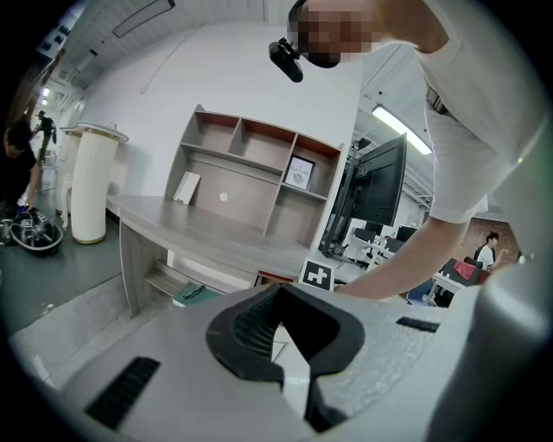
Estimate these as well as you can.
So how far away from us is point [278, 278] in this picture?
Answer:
Estimated at 358 mm.
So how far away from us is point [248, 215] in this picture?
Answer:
Estimated at 769 mm.
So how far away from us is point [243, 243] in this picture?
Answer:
Estimated at 444 mm.
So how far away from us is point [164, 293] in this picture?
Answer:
Estimated at 545 mm.
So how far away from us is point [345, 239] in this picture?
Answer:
Estimated at 3724 mm.
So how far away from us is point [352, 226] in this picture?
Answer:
Estimated at 3722 mm.
